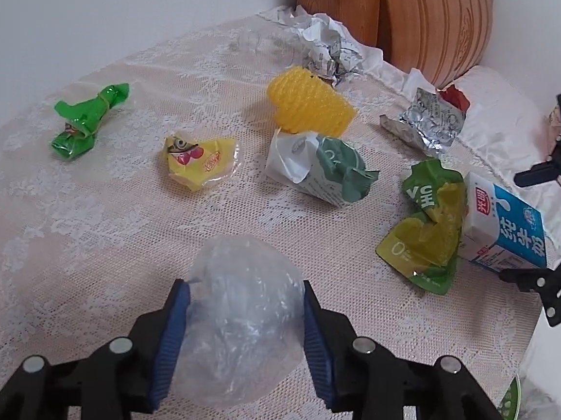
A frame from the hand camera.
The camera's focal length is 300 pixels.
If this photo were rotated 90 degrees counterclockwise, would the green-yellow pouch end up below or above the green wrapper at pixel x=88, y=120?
Above
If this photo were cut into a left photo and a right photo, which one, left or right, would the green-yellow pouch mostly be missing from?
Left
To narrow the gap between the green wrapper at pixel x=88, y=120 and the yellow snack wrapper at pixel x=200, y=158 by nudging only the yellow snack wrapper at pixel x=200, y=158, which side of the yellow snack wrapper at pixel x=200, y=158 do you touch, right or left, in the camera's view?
Right
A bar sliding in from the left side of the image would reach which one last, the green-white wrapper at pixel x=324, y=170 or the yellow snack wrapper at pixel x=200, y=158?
The green-white wrapper
